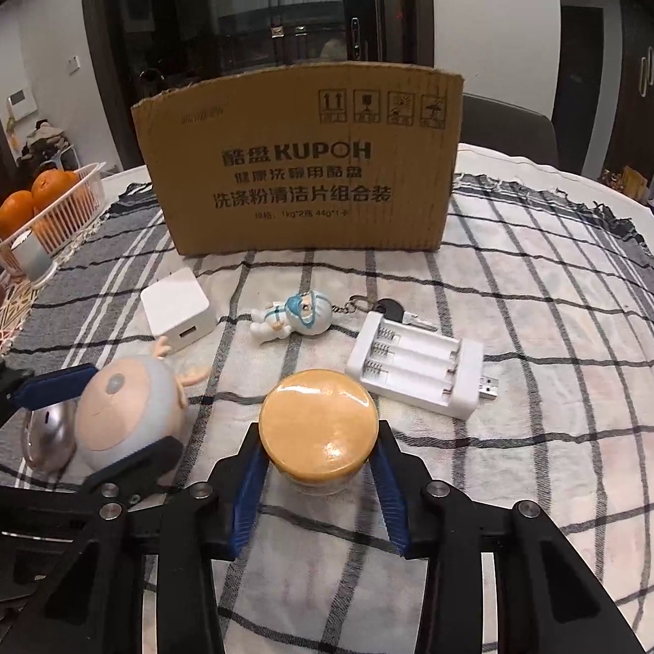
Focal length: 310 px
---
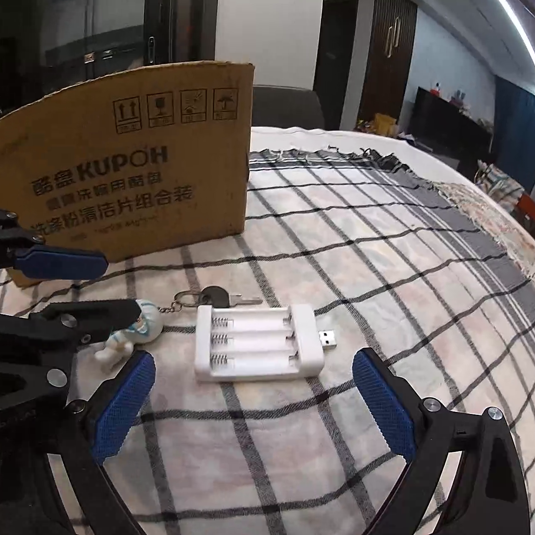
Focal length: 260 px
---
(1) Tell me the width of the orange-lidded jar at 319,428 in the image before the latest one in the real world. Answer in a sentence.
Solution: The estimated width of the orange-lidded jar at 319,428 in the image before the latest one is 0.040 m.
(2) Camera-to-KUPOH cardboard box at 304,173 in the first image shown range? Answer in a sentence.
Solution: The depth of the KUPOH cardboard box at 304,173 in the first image shown is 0.194 m.
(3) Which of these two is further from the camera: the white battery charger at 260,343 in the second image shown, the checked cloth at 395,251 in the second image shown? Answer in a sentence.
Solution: Of the white battery charger at 260,343 in the second image shown and the checked cloth at 395,251 in the second image shown, the one sitting further away is the checked cloth.
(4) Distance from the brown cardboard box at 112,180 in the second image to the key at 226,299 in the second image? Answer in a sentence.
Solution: In the real scene, the key at 226,299 in the second image and the brown cardboard box at 112,180 in the second image are separated by 0.120 m, point to point.
